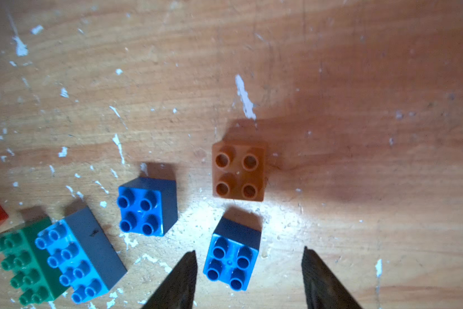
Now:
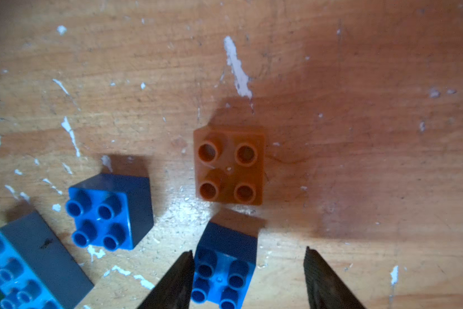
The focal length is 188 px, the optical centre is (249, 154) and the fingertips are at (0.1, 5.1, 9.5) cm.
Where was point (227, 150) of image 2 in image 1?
[236, 158]
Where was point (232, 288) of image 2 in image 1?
[239, 269]
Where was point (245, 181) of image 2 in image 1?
[249, 182]
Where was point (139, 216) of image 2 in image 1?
[167, 212]
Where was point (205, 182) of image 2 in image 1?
[220, 182]
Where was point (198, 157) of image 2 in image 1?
[215, 164]
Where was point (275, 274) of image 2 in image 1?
[276, 264]
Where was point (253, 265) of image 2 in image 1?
[257, 251]
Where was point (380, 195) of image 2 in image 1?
[361, 197]
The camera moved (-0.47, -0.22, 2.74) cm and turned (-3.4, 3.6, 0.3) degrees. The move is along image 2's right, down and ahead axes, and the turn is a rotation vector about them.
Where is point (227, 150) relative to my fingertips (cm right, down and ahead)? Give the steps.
Same point in image 1: (236, 158)
Lens distortion: small
Corrected for the turn = (236, 158) rotated by (3.4, -3.6, -0.3) degrees = (224, 147)
Shift in x = 224 - 227 = -3 px, too small to triangulate
Depth ≈ 8.1 cm
Right of the camera = (x - centre x) × depth / focal length = (227 - 249) × 8.1 / 188 = -0.9 cm
Down from the camera = (y - centre y) × depth / focal length = (150 - 154) × 8.1 / 188 = -0.2 cm
From the fingertips = (right, down, depth) - fingertips = (-0.9, -0.2, 8.1) - (0.1, 5.1, 9.5) = (-1.0, -5.3, -1.4) cm
Between the fingers? no
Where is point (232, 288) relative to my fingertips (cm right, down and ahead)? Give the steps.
Same point in image 1: (239, 269)
Lens distortion: small
Corrected for the turn = (239, 269) rotated by (3.4, -3.6, -0.3) degrees = (228, 255)
Shift in y = 255 - 288 = -33 px
Pixels from centre = 255 - 154 = 101 px
Depth = (focal length × move down - pixels from centre × move ahead) / shift = (188 × (-0.22) - 101 × 2.74) / (-33) = (-41.36 - 276.74) / (-33) = -318.1 / (-33) = 9.6 cm
Right of the camera ≈ -0.9 cm
Down from the camera ≈ 6.5 cm
From the fingertips = (right, down, depth) - fingertips = (-0.9, 6.5, 9.6) - (0.1, 5.1, 9.5) = (-1.0, 1.4, 0.1) cm
Between the fingers? maybe
